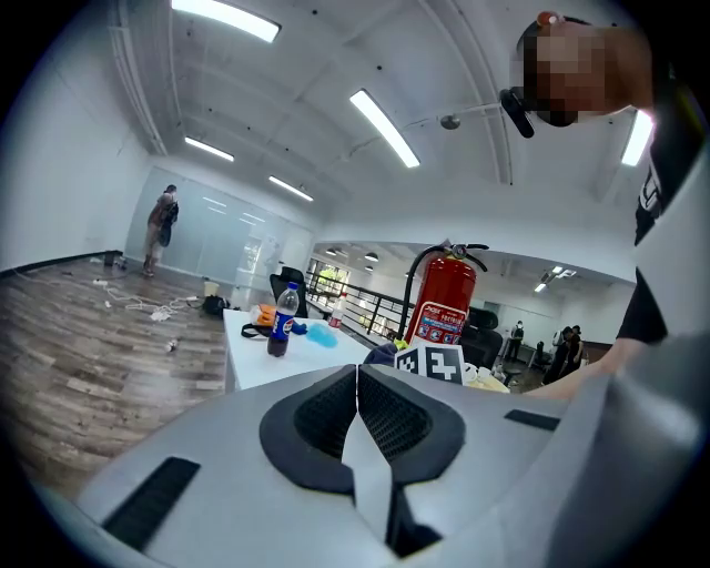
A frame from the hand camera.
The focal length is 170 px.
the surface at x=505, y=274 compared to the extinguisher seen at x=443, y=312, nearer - the extinguisher seen at x=443, y=312
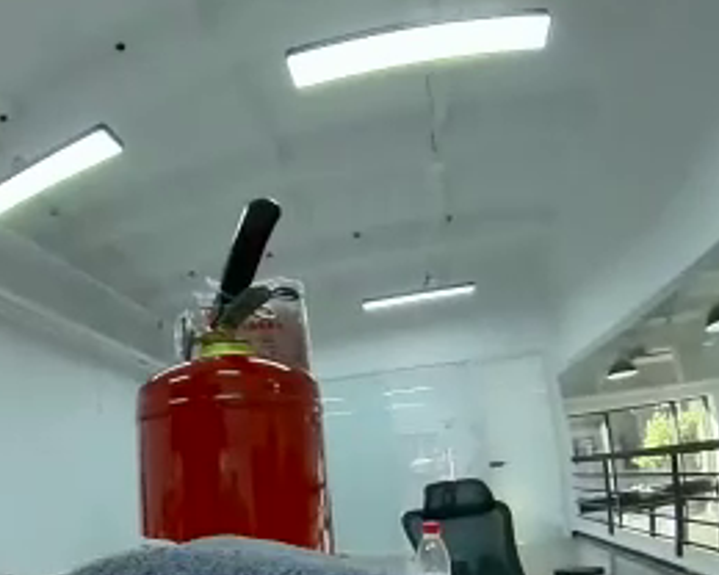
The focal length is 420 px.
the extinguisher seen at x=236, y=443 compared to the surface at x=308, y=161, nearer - the extinguisher seen at x=236, y=443
